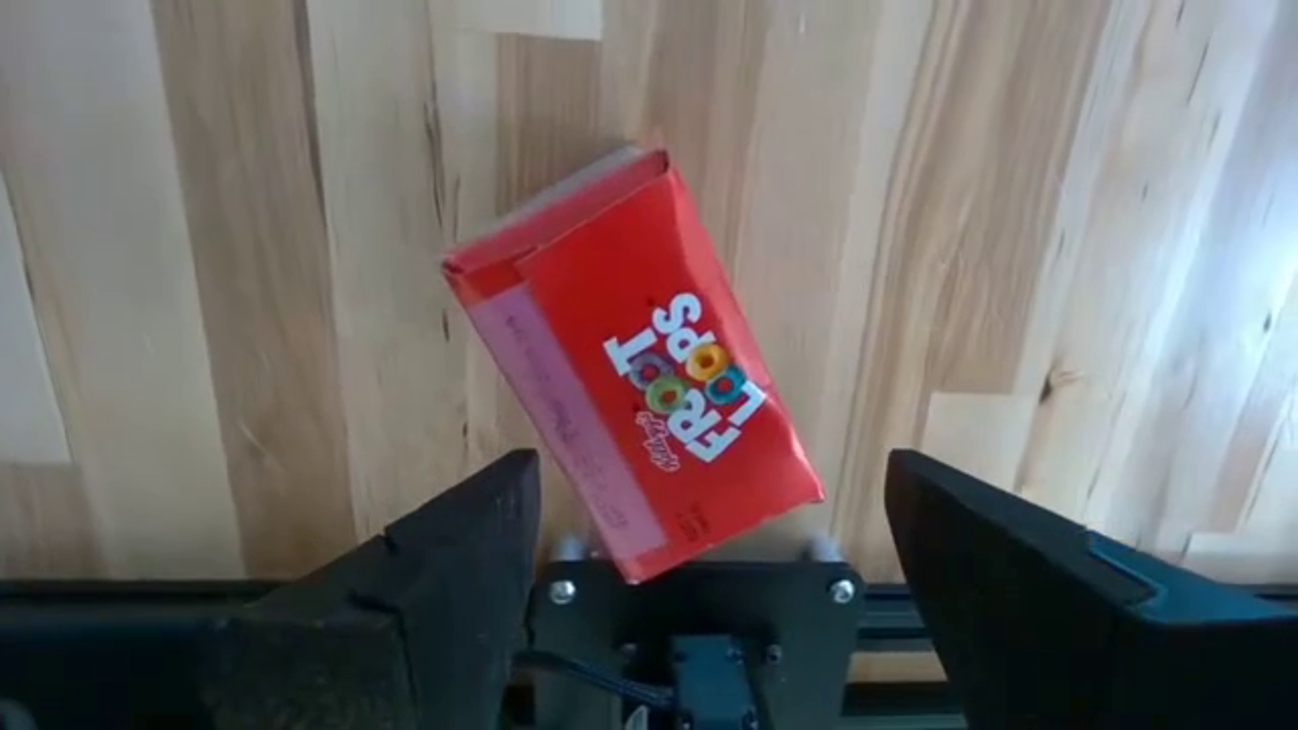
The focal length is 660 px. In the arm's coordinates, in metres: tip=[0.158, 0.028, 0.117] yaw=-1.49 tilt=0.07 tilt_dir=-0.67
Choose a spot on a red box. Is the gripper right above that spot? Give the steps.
Red box: pixel (633, 366)
Going straight down, the gripper lands at: (717, 456)
Offset right in the image ≈ -0.015 m
Offset up in the image ≈ 0.017 m
Image right, in the arm's axes = (cos(yaw), sin(yaw)) = (cos(-1.49), sin(-1.49)) = (0.081, -0.997)
Image up, in the arm's axes = (-sin(yaw), cos(yaw)) = (0.997, 0.081)
Move = offset right × image right + offset up × image up = -0.015 × (0.081, -0.997) + 0.017 × (0.997, 0.081) = (0.016, 0.016) m
Goal = tip + move = (0.158, 0.028) + (0.016, 0.016) = (0.174, 0.044) m
Length of the move = √(0.016² + 0.016²) = 0.023 m
Lined up (within 0.02 m)? 0.023 ≥ 0.02, so no
